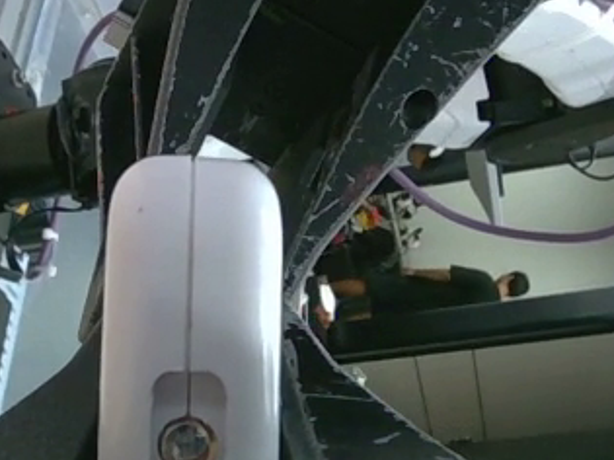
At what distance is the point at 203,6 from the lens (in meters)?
0.176

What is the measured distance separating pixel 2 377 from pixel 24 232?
0.101 m

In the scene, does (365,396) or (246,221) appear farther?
(365,396)

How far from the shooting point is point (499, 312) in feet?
14.547

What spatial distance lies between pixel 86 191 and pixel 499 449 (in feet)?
15.487

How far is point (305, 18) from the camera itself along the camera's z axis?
8.07 inches

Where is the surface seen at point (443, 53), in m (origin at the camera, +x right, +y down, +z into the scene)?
(0.029, -0.039, 0.188)

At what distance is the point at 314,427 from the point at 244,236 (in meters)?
0.028

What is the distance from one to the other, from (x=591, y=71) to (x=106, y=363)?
452 mm

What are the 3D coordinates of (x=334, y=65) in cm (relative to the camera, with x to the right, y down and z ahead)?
(0.6, -4.1, 21.2)

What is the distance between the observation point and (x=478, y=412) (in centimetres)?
480.2

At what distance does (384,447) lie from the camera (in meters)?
0.092

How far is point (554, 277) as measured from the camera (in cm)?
458.1

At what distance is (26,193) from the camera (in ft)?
1.784

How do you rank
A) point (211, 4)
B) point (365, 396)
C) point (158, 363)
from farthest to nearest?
point (211, 4) → point (365, 396) → point (158, 363)

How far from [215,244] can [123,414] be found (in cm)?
1.7

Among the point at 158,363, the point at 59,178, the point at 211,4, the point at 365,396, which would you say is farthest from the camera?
the point at 59,178

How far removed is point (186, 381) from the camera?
2.94 inches

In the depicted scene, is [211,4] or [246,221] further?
[211,4]

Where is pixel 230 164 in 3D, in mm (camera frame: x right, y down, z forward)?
(-8, -6, 81)

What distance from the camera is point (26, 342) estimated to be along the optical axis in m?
0.586

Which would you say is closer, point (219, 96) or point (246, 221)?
point (246, 221)
